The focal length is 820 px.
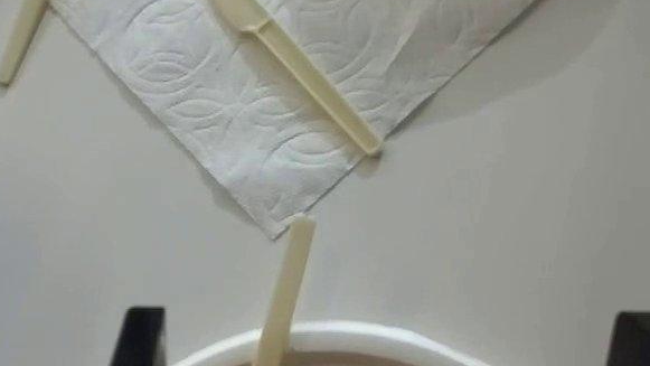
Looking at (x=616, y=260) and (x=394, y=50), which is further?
(x=394, y=50)

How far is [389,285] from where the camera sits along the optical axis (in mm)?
327

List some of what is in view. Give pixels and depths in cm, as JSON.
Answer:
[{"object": "fork handle", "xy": [273, 340], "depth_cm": 31.3}, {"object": "pale knife", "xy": [292, 59], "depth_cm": 37.0}, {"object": "napkin", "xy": [270, 171], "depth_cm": 35.4}]

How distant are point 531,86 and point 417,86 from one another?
0.04 m

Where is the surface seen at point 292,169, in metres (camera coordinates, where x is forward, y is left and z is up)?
(0.353, 0.014, 0.006)

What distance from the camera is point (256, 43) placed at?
38.0cm

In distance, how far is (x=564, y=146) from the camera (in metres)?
0.34

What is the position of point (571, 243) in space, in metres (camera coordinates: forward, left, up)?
(0.322, -0.092, -0.023)

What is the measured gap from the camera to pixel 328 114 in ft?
1.18

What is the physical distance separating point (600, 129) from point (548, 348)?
0.296 feet

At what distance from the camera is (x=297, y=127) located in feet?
1.19

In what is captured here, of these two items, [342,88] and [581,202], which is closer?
[581,202]

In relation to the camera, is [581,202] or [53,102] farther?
[53,102]

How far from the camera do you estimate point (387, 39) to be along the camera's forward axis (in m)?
0.37

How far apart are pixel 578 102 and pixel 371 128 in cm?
8.1

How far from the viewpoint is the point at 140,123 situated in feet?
1.24

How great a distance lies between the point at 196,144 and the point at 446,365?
15.0 cm

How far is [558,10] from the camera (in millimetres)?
362
